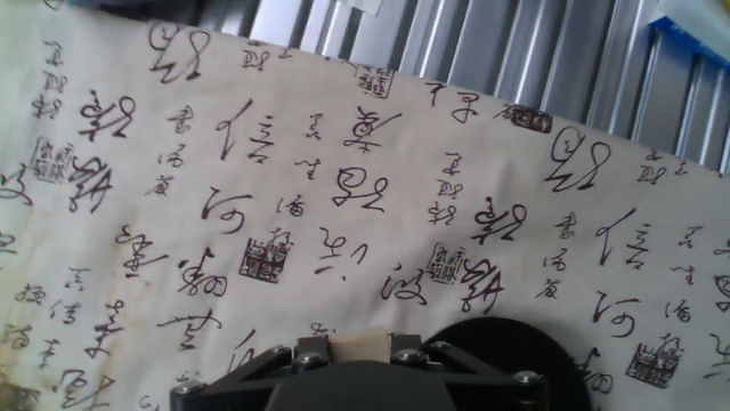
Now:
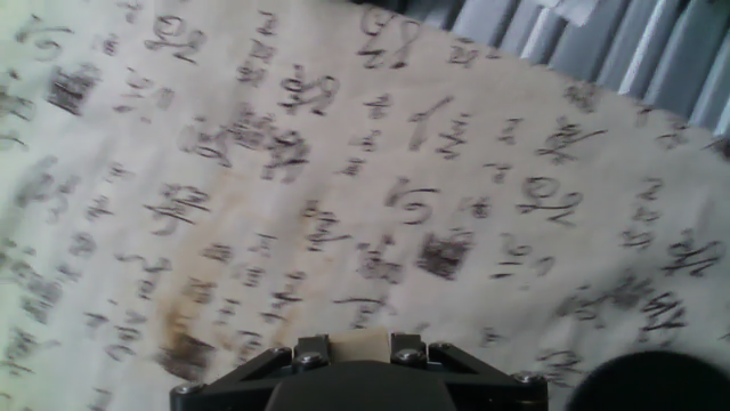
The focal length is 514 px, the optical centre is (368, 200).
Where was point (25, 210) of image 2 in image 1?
out of view
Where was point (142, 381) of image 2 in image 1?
out of view
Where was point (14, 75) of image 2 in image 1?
out of view
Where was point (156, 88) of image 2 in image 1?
out of view
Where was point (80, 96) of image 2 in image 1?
out of view
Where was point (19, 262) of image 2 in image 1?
out of view
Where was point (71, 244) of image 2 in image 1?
out of view
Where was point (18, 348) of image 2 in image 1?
out of view
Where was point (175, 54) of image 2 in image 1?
out of view
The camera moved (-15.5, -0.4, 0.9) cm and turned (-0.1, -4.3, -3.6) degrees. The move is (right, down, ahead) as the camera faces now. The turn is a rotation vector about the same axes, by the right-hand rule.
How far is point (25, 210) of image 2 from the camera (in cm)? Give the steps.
Same point in image 1: out of view, so can't triangulate
Depth ≈ 38.8 cm
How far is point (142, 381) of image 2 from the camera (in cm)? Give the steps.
Same point in image 1: out of view, so can't triangulate
Depth ≈ 37.8 cm
